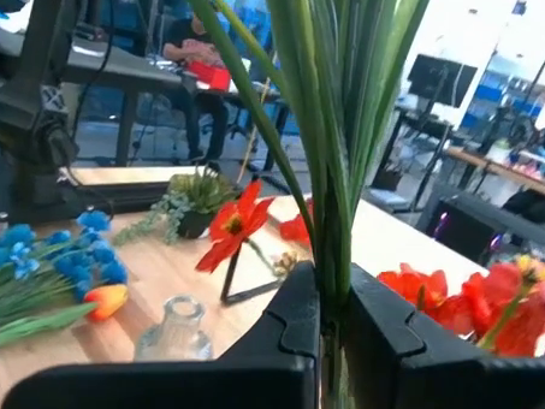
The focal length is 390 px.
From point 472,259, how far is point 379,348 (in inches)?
114.75

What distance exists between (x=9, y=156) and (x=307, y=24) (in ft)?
1.906

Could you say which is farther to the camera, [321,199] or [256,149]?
[256,149]

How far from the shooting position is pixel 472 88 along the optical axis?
9.689 ft

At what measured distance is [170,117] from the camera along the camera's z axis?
3.333 meters

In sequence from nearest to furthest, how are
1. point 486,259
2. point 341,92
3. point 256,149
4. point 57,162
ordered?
point 341,92 < point 57,162 < point 486,259 < point 256,149

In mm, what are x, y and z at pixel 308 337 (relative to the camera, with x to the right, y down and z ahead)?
(6, 22, 65)

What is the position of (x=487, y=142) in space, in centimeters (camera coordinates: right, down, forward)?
(166.8, -48.0, 290.7)

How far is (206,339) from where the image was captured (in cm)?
31.2

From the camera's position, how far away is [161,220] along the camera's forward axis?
0.659m

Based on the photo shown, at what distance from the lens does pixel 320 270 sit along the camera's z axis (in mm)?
94

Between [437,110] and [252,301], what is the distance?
307.6 cm

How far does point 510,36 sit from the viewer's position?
13.285ft

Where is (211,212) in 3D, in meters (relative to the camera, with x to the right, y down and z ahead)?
(-0.092, 0.012, 0.601)

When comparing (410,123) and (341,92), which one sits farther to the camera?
(410,123)

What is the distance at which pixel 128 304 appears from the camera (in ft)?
1.517

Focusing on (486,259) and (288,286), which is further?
(486,259)

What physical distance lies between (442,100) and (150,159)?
2.394 meters

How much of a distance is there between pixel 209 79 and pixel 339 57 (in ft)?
8.167

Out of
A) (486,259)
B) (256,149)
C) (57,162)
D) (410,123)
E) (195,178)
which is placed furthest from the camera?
(256,149)

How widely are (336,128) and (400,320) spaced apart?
0.042 metres

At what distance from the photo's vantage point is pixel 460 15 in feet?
14.764

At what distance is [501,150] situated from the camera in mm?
2835
